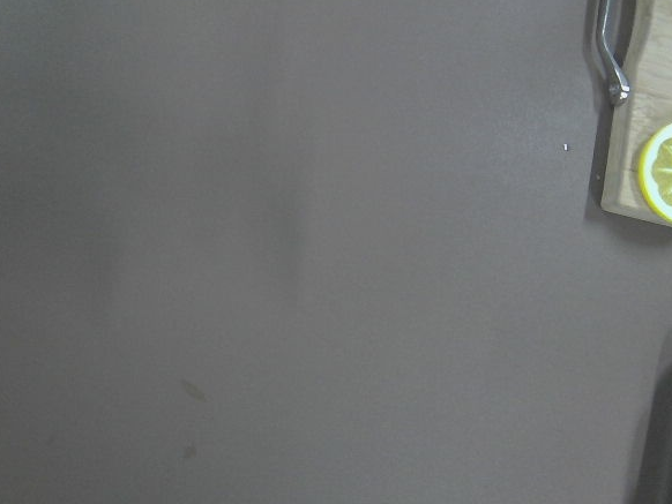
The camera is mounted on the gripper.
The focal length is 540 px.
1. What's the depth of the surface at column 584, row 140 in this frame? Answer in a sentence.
The distance from the camera to the surface at column 584, row 140 is 30.3 centimetres.
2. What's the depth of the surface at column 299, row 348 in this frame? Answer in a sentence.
The distance from the camera to the surface at column 299, row 348 is 27.0 centimetres.
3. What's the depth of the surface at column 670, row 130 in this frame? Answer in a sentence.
The distance from the camera to the surface at column 670, row 130 is 28.4 centimetres.
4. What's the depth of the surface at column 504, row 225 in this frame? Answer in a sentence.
The distance from the camera to the surface at column 504, row 225 is 29.2 centimetres.
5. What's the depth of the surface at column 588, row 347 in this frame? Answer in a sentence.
The distance from the camera to the surface at column 588, row 347 is 29.2 centimetres.
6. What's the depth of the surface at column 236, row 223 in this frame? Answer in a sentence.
The distance from the camera to the surface at column 236, row 223 is 27.1 centimetres.
